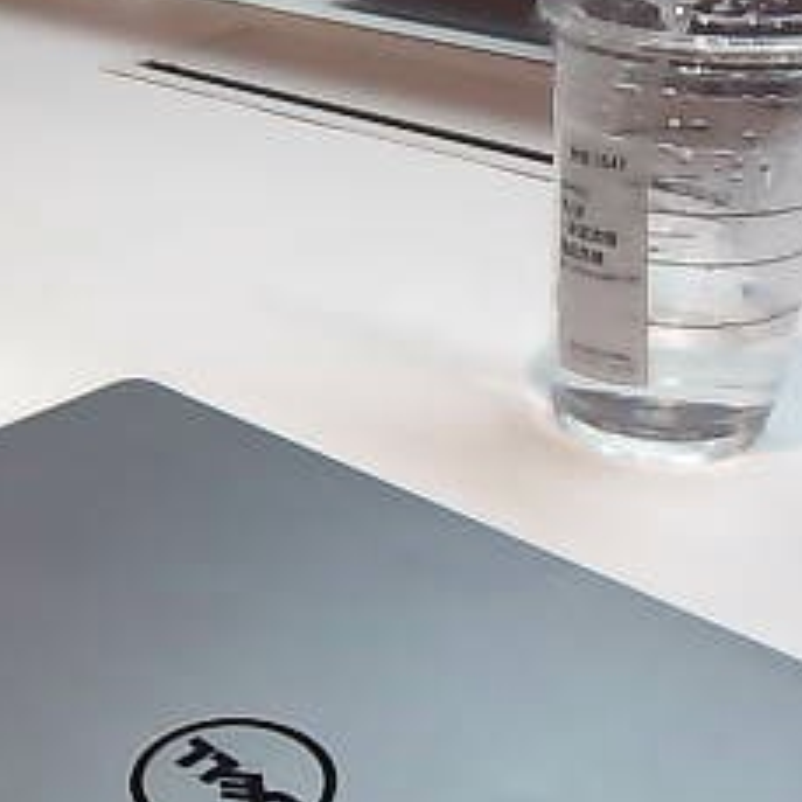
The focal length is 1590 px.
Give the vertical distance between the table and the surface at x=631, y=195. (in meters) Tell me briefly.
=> Its height is 0.077 m.
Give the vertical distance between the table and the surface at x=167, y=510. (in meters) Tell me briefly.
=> It's 0.021 m up.
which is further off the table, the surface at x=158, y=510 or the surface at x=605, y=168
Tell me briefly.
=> The surface at x=605, y=168 is higher.
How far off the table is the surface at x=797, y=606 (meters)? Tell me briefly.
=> It's 0.000 m up.
